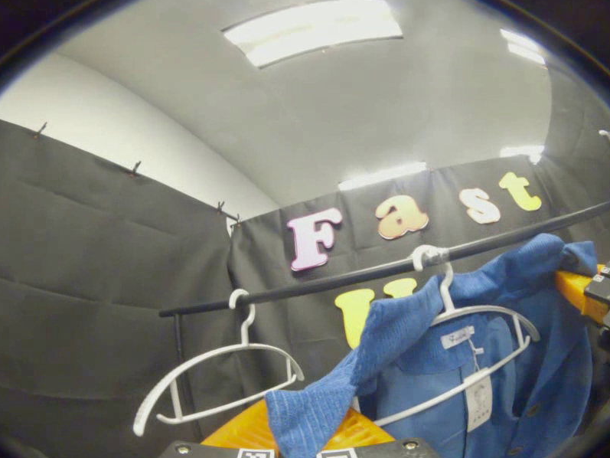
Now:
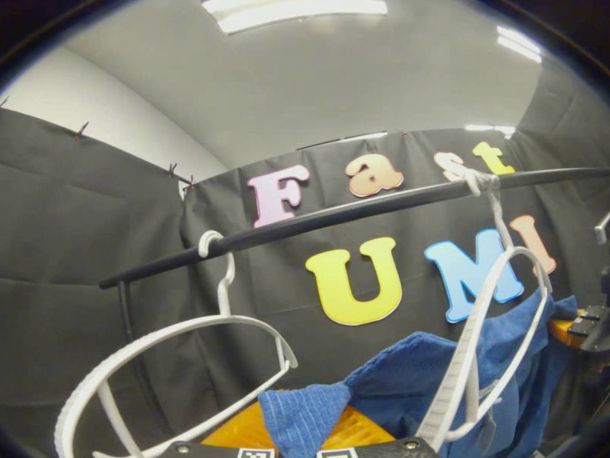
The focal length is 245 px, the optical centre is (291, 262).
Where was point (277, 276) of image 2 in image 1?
[309, 310]
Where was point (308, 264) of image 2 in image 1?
[336, 301]
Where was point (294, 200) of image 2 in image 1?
[327, 242]
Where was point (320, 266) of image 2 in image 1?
[347, 304]
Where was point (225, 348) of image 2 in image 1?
[258, 366]
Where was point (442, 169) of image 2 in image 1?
[467, 207]
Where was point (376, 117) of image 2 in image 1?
[407, 150]
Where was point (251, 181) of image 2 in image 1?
[290, 223]
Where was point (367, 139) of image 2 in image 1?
[396, 178]
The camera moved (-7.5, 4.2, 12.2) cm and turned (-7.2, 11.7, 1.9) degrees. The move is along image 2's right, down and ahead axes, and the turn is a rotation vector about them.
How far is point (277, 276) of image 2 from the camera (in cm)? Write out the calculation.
Same point in image 1: (309, 310)
Lens distortion: too large to triangulate
Depth by eye ≈ 93.3 cm
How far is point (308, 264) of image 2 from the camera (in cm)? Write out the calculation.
Same point in image 1: (336, 301)
Lens distortion: too large to triangulate
Depth by eye ≈ 91.1 cm
